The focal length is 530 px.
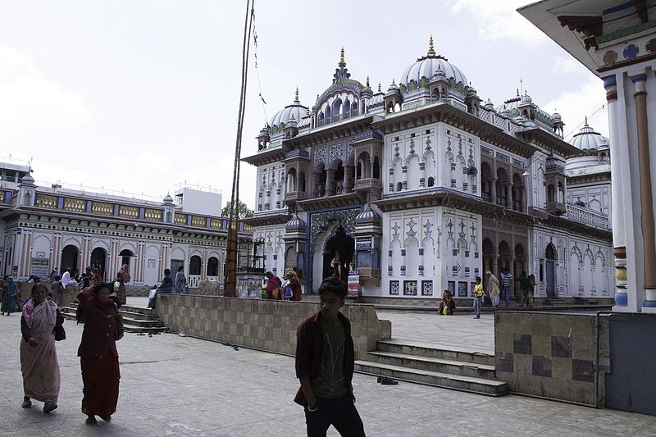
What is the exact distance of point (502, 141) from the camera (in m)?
25.3

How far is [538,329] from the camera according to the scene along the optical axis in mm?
7434

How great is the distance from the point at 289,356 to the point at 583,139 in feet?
123

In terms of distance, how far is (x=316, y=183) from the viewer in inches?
1084

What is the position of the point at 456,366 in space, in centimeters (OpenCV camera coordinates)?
(197, 227, 819)

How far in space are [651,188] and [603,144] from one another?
36.5m

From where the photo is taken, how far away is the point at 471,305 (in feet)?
72.1

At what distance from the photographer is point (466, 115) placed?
73.2 feet

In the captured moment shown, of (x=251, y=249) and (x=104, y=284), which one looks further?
(x=251, y=249)

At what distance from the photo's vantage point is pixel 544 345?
732cm

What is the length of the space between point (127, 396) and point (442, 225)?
1614 centimetres

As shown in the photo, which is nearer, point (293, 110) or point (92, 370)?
point (92, 370)

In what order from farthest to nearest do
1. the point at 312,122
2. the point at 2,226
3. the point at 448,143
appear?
the point at 2,226 → the point at 312,122 → the point at 448,143

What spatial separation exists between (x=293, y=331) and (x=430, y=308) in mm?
10553

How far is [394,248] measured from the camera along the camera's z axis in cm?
2286

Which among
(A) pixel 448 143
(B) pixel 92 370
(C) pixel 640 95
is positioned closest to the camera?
(B) pixel 92 370

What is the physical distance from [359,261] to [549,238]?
11863 millimetres

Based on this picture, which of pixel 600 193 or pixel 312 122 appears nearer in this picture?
pixel 312 122

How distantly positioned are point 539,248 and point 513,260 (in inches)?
120

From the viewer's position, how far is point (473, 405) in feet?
22.0

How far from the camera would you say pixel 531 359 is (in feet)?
24.3

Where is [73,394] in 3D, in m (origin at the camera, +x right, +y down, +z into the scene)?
(-3.32, 2.30, 6.94)

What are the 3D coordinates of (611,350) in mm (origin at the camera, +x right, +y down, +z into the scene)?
(3596, 1676, 6758)
